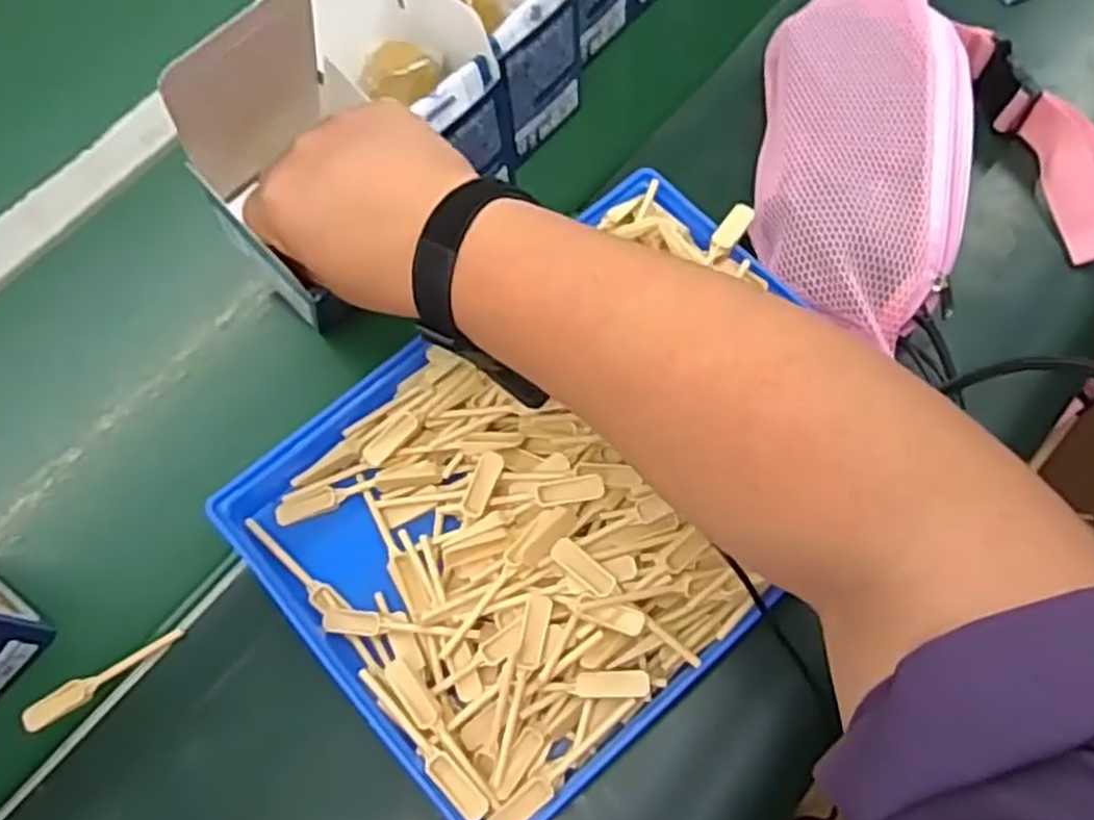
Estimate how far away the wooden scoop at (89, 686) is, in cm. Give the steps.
Edge pixels: (22, 724), (183, 629)
Real span ≈ 9.9 cm
Span in the image = √((183 - 22)² + (724 - 629)²) = 187 px
Focal length ≈ 800 px
Depth = focal length × real span / span in the image = 800 × 9.9 / 187 = 42.4 cm
